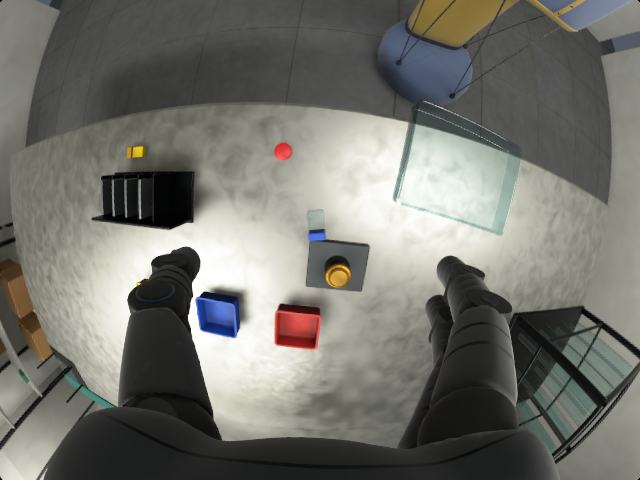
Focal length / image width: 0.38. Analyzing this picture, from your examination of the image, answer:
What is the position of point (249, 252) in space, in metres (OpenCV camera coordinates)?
(-0.173, 0.031, 0.573)

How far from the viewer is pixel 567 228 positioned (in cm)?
54.2

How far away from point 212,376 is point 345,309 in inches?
21.66

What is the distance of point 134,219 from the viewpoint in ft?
1.539

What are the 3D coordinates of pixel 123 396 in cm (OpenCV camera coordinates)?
(-5.0, 4.0, 3.7)

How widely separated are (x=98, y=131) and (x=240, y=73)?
0.921 m

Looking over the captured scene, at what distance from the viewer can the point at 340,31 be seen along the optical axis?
1033mm

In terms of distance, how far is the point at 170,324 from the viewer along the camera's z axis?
6.8 cm

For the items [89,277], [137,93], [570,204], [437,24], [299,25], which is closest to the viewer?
[570,204]

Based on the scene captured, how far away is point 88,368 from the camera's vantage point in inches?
30.94

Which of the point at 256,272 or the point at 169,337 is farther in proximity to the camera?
the point at 256,272

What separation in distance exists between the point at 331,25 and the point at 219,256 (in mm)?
1421

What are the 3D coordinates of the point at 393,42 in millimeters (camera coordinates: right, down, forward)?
(372, -999, 886)

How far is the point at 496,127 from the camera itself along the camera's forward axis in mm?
1156

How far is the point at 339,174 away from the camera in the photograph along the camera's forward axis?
20.56 inches

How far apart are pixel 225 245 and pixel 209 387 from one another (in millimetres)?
592

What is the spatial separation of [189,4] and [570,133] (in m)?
3.172

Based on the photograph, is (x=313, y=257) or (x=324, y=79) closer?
(x=313, y=257)

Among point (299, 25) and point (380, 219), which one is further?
point (299, 25)

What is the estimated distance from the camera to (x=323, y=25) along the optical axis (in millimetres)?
1021

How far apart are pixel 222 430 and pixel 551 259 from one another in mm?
1551

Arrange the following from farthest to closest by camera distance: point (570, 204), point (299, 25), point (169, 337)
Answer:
point (299, 25)
point (570, 204)
point (169, 337)

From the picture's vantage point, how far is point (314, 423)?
767 mm
